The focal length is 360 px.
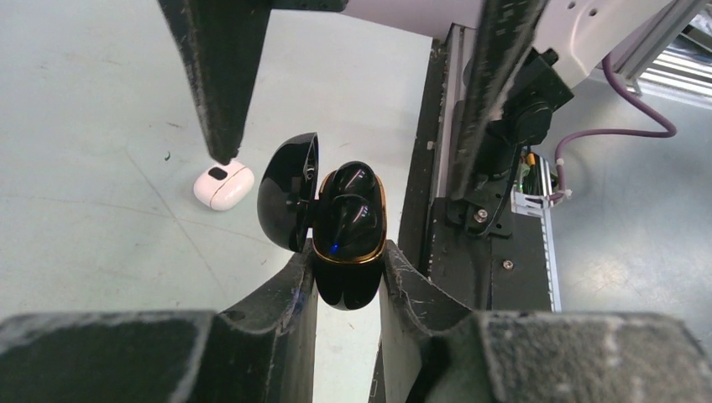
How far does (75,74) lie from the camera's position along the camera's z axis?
0.424 m

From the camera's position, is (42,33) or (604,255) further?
(42,33)

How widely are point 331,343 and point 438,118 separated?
1.052 ft

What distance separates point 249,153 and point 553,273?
1.110 feet

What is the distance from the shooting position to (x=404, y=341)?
0.219ft

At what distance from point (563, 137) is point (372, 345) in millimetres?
375

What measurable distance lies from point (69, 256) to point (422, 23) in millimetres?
596

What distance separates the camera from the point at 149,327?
0.110ft

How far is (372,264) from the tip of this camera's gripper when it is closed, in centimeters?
4.4

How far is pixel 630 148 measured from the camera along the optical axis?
49.2cm

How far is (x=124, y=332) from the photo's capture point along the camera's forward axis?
0.109 feet

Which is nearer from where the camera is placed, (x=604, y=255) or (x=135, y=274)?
(x=135, y=274)

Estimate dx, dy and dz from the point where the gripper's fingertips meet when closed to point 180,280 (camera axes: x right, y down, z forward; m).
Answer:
(-0.148, 0.048, 0.154)

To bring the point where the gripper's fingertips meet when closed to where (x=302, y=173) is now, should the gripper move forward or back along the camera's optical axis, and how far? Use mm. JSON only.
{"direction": "back", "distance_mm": 41}

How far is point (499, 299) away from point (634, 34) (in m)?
0.522

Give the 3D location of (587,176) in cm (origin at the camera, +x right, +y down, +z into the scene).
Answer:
(28.6, -3.2, 44.7)

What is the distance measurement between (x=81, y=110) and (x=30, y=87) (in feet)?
0.223

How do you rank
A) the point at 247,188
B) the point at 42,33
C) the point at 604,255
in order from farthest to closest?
1. the point at 42,33
2. the point at 604,255
3. the point at 247,188

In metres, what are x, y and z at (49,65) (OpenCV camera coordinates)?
(-0.368, -0.162, 0.425)

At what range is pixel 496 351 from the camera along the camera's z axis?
1.29 inches

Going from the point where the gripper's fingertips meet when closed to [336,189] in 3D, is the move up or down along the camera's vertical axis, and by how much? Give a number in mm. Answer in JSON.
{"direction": "up", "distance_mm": 22}

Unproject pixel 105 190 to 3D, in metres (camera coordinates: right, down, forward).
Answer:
(-0.242, -0.012, 0.342)

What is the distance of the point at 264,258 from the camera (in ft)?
1.070

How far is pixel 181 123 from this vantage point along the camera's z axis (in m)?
0.404

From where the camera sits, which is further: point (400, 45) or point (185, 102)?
point (400, 45)

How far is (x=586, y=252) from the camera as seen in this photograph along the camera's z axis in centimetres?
37.9

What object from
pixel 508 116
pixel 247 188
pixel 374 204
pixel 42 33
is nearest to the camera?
pixel 374 204
